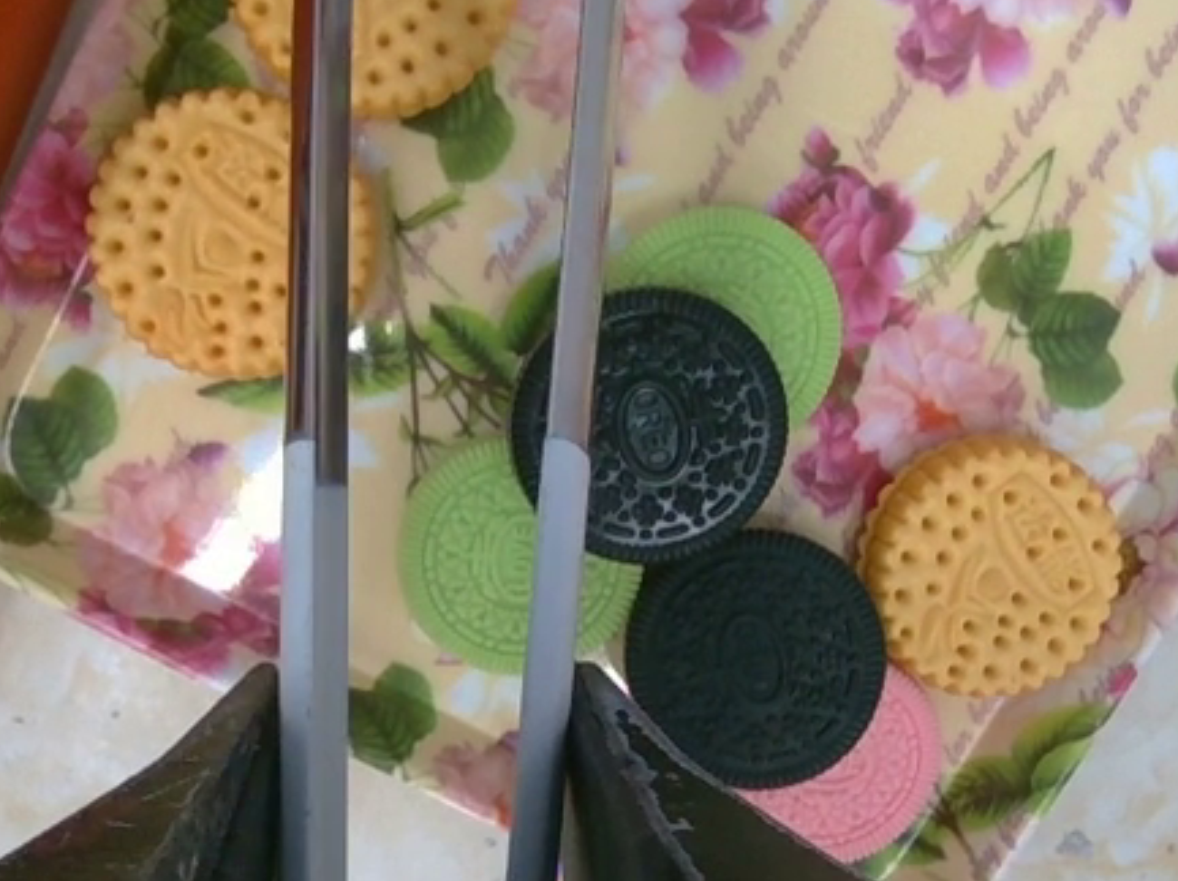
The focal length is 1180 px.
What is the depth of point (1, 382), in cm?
20.4
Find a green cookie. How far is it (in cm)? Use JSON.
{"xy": [730, 256], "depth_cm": 19.9}
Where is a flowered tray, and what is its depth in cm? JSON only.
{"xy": [1108, 96], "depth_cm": 20.8}
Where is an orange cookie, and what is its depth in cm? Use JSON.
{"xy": [186, 229], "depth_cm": 19.5}
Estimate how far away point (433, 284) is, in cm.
20.7
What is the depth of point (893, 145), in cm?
20.7
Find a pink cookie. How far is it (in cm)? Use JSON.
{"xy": [858, 803], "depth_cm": 22.5}
